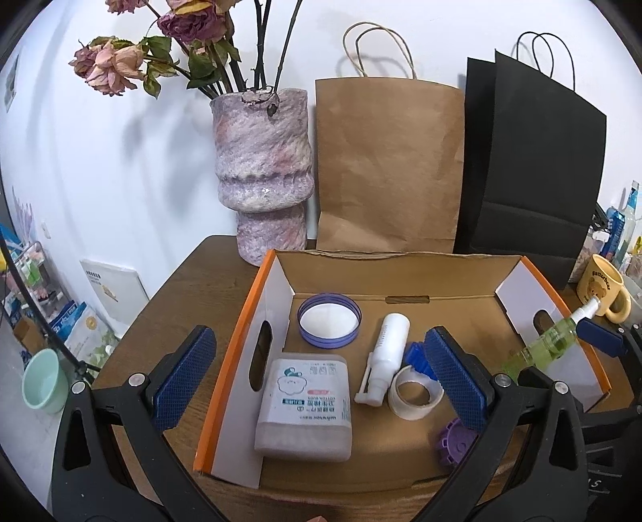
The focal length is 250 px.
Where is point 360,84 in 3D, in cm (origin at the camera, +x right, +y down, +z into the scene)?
(5.2, -21.5, 25.5)

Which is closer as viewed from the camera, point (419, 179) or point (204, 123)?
point (419, 179)

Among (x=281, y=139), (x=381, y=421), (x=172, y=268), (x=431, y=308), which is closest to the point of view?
(x=381, y=421)

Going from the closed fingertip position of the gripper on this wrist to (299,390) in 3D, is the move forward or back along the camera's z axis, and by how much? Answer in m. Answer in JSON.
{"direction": "forward", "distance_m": 0.022}

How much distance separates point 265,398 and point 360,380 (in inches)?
3.63

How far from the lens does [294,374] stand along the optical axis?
0.164m

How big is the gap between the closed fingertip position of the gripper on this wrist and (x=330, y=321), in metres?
0.131

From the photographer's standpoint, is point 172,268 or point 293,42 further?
point 172,268

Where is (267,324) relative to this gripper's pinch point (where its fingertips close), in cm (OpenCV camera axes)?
(-4.5, 2.5, 7.5)

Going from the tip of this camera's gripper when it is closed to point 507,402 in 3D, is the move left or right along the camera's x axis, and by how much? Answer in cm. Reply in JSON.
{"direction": "right", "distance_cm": 5.6}

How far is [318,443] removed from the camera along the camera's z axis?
0.123 metres

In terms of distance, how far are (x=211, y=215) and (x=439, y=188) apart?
15.59 inches

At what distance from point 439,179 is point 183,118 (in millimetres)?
429

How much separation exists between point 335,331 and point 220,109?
27.1cm

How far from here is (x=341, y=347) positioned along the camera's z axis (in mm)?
233

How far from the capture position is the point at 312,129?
1.043 feet

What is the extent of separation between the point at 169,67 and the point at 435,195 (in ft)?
1.213

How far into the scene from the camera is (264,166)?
0.836ft

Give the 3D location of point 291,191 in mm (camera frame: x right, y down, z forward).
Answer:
(-32, -75, 284)

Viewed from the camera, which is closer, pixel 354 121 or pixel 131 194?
pixel 354 121

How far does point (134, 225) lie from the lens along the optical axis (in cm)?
48.9

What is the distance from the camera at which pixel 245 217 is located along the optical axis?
31.4 centimetres

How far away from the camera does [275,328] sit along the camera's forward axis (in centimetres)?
21.9

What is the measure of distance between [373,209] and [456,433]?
278 millimetres

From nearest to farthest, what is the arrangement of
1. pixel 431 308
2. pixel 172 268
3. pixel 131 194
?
pixel 431 308 < pixel 131 194 < pixel 172 268

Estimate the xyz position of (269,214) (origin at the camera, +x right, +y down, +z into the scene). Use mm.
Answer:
(-63, -51, 306)

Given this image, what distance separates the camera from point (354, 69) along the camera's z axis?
10.94 inches
